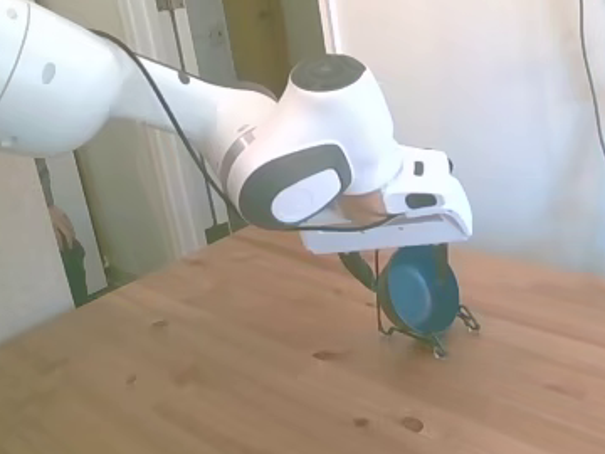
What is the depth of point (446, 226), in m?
0.738
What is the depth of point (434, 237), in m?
0.752
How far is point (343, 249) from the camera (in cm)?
77.8
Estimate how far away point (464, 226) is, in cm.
73.0
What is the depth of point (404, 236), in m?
0.754
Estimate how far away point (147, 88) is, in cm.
61.2
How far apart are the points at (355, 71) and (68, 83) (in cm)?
25.3
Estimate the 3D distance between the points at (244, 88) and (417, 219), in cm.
23.8
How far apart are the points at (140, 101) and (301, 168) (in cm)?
16.4
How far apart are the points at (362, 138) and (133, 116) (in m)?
0.217
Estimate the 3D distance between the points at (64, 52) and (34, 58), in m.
0.022
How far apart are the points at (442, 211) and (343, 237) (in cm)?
12.8
